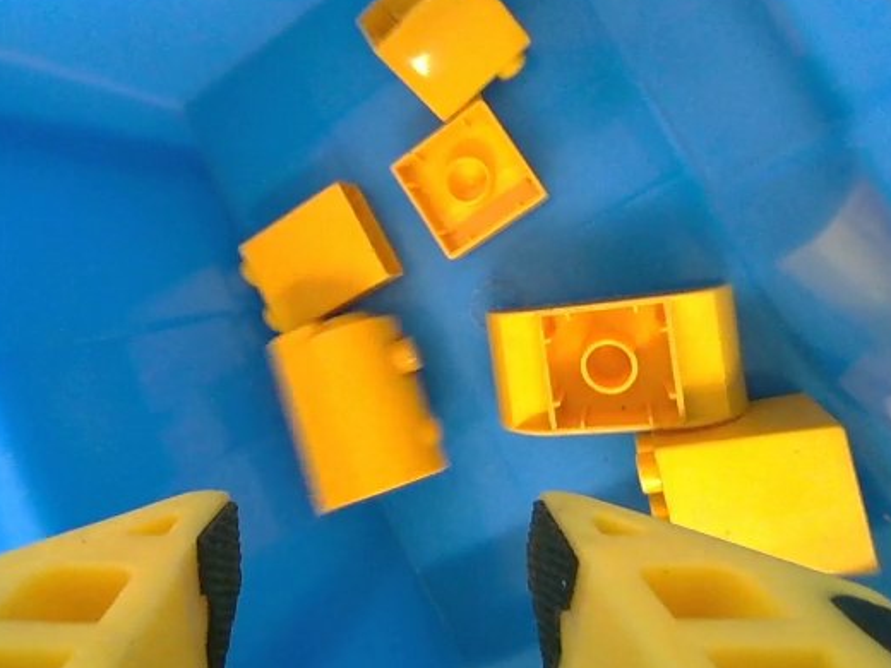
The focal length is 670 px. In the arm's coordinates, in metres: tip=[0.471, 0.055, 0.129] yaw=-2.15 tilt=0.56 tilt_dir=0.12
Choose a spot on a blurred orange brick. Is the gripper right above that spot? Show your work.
Blurred orange brick: pixel (355, 410)
Going straight down, the gripper lands at: (507, 395)
Gap right in the image ≈ -0.038 m
Gap up in the image ≈ -0.004 m
Image right, in the arm's axes = (cos(yaw), sin(yaw)) = (cos(-2.15), sin(-2.15)) = (-0.547, -0.837)
Image up, in the arm's axes = (-sin(yaw), cos(yaw)) = (0.837, -0.547)
Move = gap right * image right + gap up * image up = -0.038 * (-0.547, -0.837) + (-0.004) * (0.837, -0.547) = (0.017, 0.034) m
Target = tip + move = (0.471, 0.055) + (0.017, 0.034) = (0.488, 0.089) m
Length of the move = sqrt(0.017^2 + 0.034^2) = 0.038 m
Lined up (within 0.02 m)? 0.038 >= 0.02, so no
